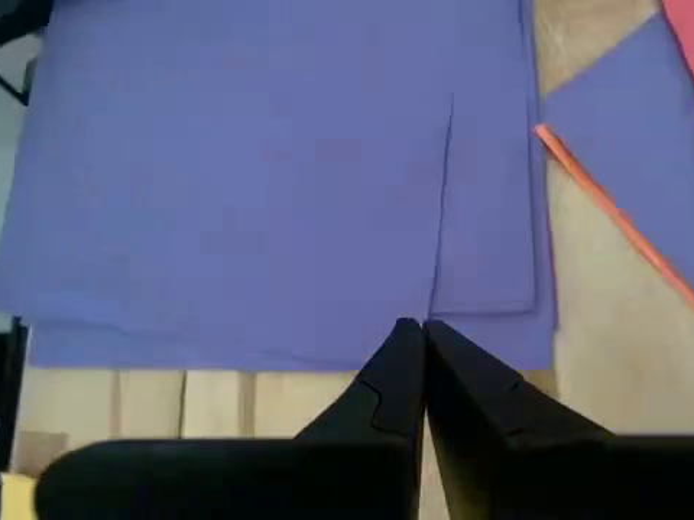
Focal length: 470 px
The z-distance from the camera to pixel (542, 90) is 6.9 inches.
Along the camera's viewing axis, the purple sheet at (629, 130) is 6.2 inches out.
Measured from the camera, pixel (647, 64) is 6.3 inches away.
Along the camera's viewing axis, pixel (519, 345) is 6.5 inches out.
